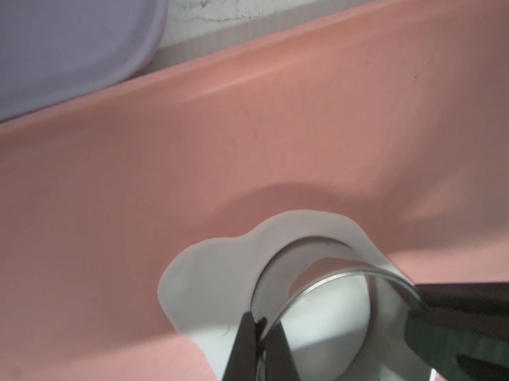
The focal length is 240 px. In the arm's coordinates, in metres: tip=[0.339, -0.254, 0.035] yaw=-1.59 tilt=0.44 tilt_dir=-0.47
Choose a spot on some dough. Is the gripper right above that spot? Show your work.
Dough: at (201, 274)
Where the gripper would land: (236, 290)
Offset right in the image ~ -0.015 m
Offset up in the image ~ 0.005 m
Image right, in the arm's axes = (cos(yaw), sin(yaw)) = (cos(-1.59), sin(-1.59)) = (-0.019, -1.000)
Image up, in the arm's axes = (-sin(yaw), cos(yaw)) = (1.000, -0.019)
Move = offset right * image right + offset up * image up = -0.015 * (-0.019, -1.000) + 0.005 * (1.000, -0.019) = (0.005, 0.015) m
Goal = tip + move = (0.339, -0.254) + (0.005, 0.015) = (0.344, -0.239) m
Length of the move = sqrt(0.005**2 + 0.015**2) = 0.016 m
Lined up (within 0.02 m)? 0.016 < 0.02, so yes
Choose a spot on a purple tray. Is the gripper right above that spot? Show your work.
Purple tray: at (32, 24)
Where the gripper would land: (236, 290)
Offset right in the image ~ -0.077 m
Offset up in the image ~ 0.105 m
Image right, in the arm's axes = (cos(yaw), sin(yaw)) = (cos(-1.59), sin(-1.59)) = (-0.019, -1.000)
Image up, in the arm's axes = (-sin(yaw), cos(yaw)) = (1.000, -0.019)
Move = offset right * image right + offset up * image up = -0.077 * (-0.019, -1.000) + 0.105 * (1.000, -0.019) = (0.106, 0.075) m
Goal = tip + move = (0.339, -0.254) + (0.106, 0.075) = (0.445, -0.179) m
Length of the move = sqrt(0.106**2 + 0.075**2) = 0.130 m
Lined up (within 0.02 m)? 0.130 >= 0.02, so no
